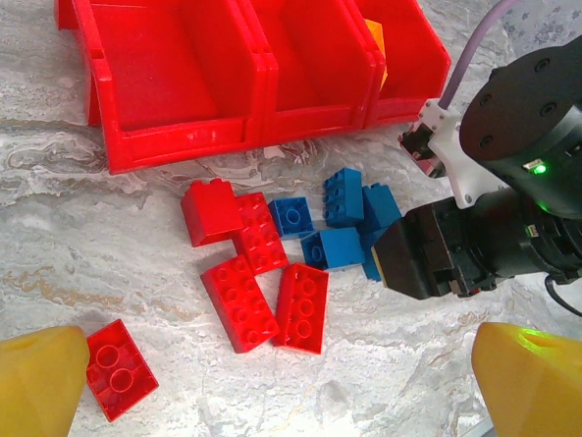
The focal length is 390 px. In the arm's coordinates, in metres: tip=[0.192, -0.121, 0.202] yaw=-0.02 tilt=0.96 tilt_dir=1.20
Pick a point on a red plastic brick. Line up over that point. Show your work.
Red plastic brick: pixel (121, 378)
Spot straight below the gripper: (153, 365)
Gap right in the picture ≈ -0.017 m
Gap up in the picture ≈ -0.007 m
Picture right, in the arm's axes = (cos(yaw), sin(yaw)) = (cos(-0.02), sin(-0.02)) = (1.000, -0.020)
Picture up, in the arm's axes = (-sin(yaw), cos(yaw)) = (0.020, 1.000)
Move = gap right × picture right + gap up × picture up = -0.017 × (1.000, -0.020) + (-0.007) × (0.020, 1.000) = (-0.017, -0.007) m
New position = tip + move = (0.192, -0.121) + (-0.017, -0.007) = (0.175, -0.128) m
Length of the move = √((-0.017)² + (-0.007)²) = 0.018 m
Lined up already (within 0.02 m)? 0.018 < 0.02, so yes
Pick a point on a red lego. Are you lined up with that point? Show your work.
Red lego: pixel (301, 303)
Spot straight below the gripper: (153, 365)
Gap right in the picture ≈ 0.106 m
Gap up in the picture ≈ 0.046 m
Picture right, in the arm's axes = (cos(yaw), sin(yaw)) = (cos(-0.02), sin(-0.02)) = (1.000, -0.020)
Picture up, in the arm's axes = (-sin(yaw), cos(yaw)) = (0.020, 1.000)
Move = gap right × picture right + gap up × picture up = 0.106 × (1.000, -0.020) + 0.046 × (0.020, 1.000) = (0.107, 0.044) m
New position = tip + move = (0.192, -0.121) + (0.107, 0.044) = (0.299, -0.077) m
Length of the move = √(0.107² + 0.044²) = 0.116 m
Lined up (within 0.02 m)? 0.116 ≥ 0.02, so no
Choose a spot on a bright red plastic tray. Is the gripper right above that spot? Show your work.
Bright red plastic tray: pixel (210, 59)
Spot straight below the gripper: (153, 365)
Gap right in the picture ≈ 0.015 m
Gap up in the picture ≈ 0.248 m
Picture right, in the arm's axes = (cos(yaw), sin(yaw)) = (cos(-0.02), sin(-0.02)) = (1.000, -0.020)
Picture up, in the arm's axes = (-sin(yaw), cos(yaw)) = (0.020, 1.000)
Move = gap right × picture right + gap up × picture up = 0.015 × (1.000, -0.020) + 0.248 × (0.020, 1.000) = (0.020, 0.248) m
New position = tip + move = (0.192, -0.121) + (0.020, 0.248) = (0.212, 0.127) m
Length of the move = √(0.020² + 0.248²) = 0.249 m
Lined up (within 0.02 m)? 0.249 ≥ 0.02, so no
